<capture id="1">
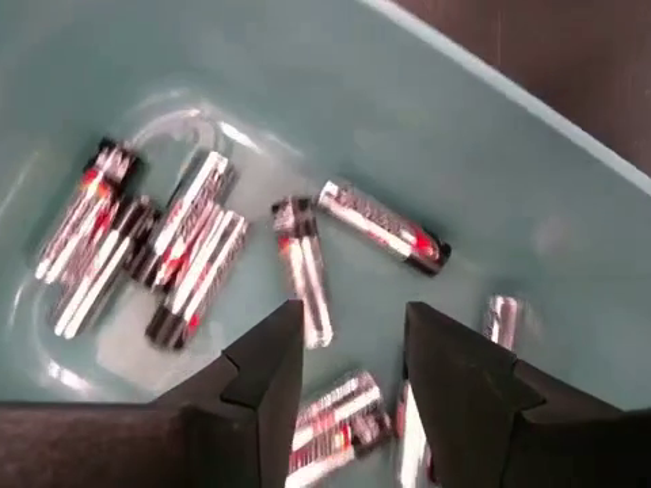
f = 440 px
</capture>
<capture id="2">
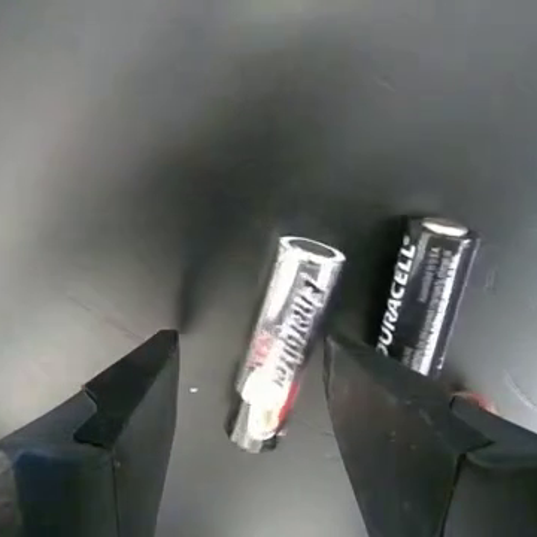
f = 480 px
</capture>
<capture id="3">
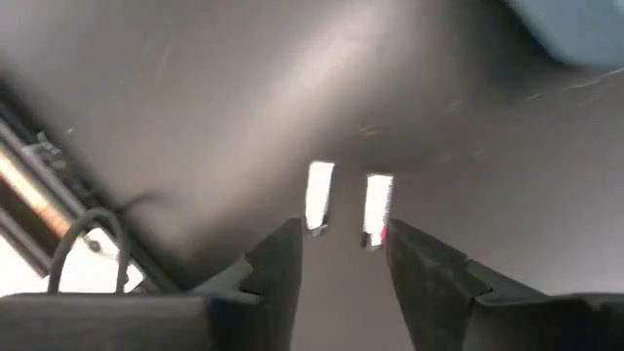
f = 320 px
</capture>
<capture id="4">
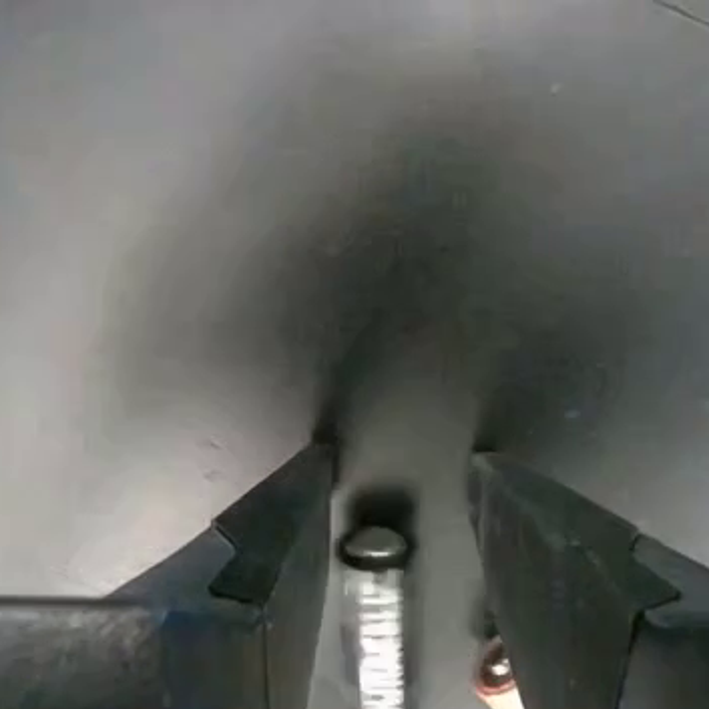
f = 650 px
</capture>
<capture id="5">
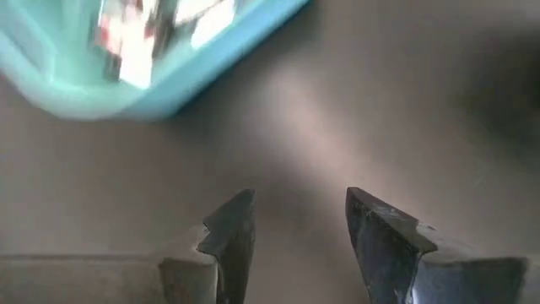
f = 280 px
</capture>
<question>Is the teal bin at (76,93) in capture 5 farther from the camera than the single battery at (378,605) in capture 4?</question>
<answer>Yep</answer>
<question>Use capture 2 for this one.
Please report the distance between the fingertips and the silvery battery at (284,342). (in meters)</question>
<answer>0.008</answer>
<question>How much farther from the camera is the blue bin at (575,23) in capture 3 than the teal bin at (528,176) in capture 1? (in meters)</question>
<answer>0.060</answer>
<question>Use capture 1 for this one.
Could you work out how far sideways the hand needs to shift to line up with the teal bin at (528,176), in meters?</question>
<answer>0.042 right</answer>
